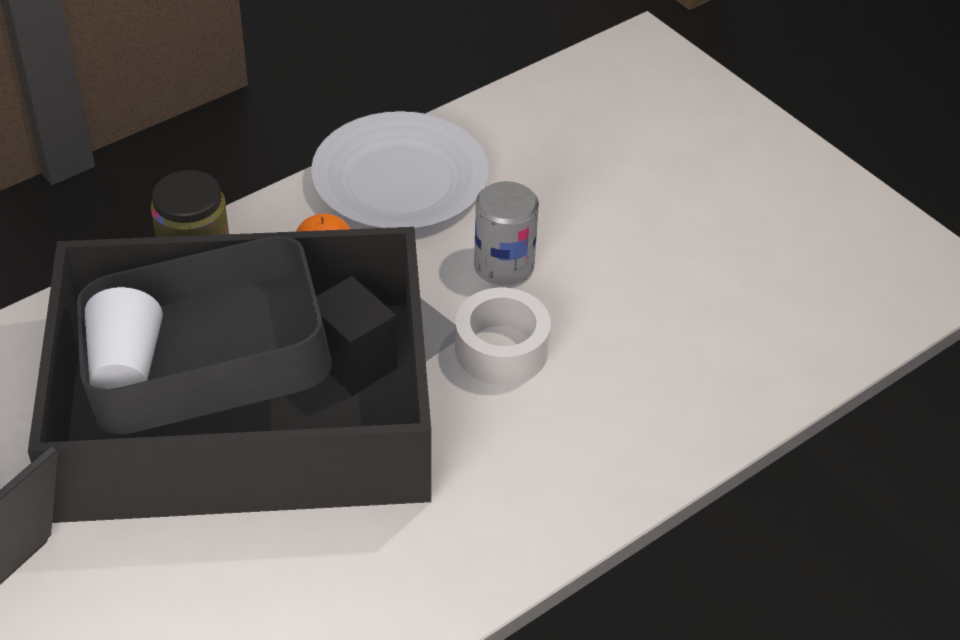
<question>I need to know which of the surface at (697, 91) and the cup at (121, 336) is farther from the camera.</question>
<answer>surface at (697, 91)</answer>
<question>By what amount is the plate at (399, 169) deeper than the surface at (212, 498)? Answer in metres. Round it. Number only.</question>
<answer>0.4</answer>
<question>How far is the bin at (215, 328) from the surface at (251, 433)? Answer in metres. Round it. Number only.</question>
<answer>0.2</answer>
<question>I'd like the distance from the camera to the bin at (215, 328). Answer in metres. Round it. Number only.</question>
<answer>1.7</answer>
